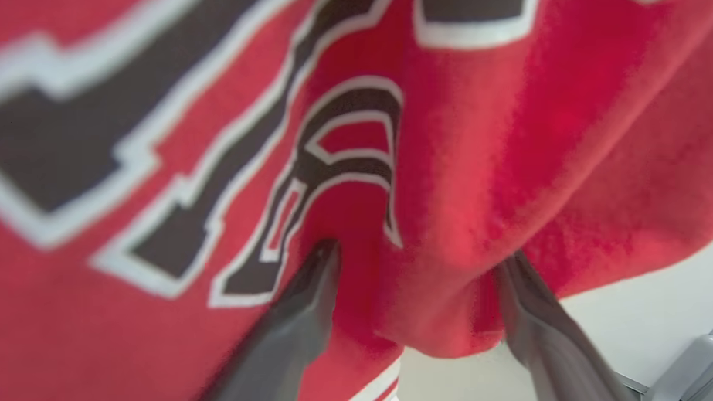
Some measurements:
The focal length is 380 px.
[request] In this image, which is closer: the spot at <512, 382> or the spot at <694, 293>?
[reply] spot at <694, 293>
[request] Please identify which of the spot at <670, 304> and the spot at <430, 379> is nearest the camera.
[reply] spot at <670, 304>
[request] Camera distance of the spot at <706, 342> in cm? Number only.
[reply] 51.0
